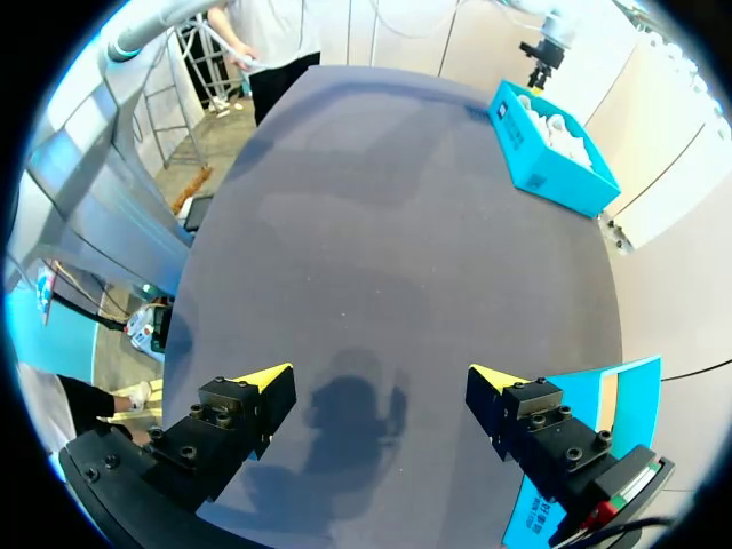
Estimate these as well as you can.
Between the point at (491, 138) and the point at (339, 396), the one that comes first in depth is the point at (339, 396).
The distance from the camera to the point at (321, 340) is 0.323 m.
Weighing the point at (557, 231) against the point at (293, 351) for camera distance, the nearer is the point at (293, 351).
Looking through the camera, the point at (284, 447) is about 0.263 m away.
